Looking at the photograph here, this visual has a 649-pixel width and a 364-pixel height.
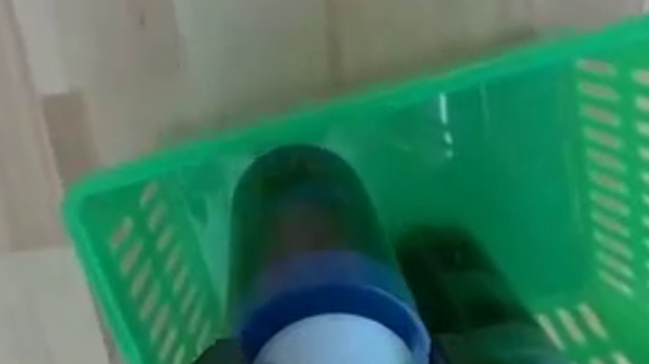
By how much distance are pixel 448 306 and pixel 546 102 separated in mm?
75

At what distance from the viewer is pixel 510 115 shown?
8.94 inches

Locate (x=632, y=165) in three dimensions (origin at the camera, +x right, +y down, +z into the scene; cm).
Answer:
(8.6, -0.4, 21.2)

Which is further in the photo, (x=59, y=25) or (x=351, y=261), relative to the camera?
(x=59, y=25)

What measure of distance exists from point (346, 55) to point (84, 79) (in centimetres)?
7.6

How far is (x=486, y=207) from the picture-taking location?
237mm

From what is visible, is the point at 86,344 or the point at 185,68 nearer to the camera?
the point at 185,68

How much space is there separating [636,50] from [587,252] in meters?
0.076

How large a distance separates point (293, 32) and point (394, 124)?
40 millimetres

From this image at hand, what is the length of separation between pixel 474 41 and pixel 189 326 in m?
0.118

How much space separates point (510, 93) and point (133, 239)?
11.8 centimetres

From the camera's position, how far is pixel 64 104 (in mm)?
213

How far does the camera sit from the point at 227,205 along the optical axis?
226 millimetres

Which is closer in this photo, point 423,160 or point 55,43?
point 55,43

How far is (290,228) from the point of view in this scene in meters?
0.134

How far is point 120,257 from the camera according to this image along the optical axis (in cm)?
17.8

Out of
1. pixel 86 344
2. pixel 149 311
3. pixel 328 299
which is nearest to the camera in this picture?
pixel 328 299

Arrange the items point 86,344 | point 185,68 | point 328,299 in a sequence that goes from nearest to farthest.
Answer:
1. point 328,299
2. point 185,68
3. point 86,344

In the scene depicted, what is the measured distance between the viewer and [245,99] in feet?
0.717

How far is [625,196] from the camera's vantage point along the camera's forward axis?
0.220 m

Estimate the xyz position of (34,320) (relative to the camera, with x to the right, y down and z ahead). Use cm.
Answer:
(-9.6, 4.6, 23.4)

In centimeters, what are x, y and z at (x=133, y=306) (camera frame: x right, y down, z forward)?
(-4.8, 3.1, 18.1)

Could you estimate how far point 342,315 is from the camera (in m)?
0.106
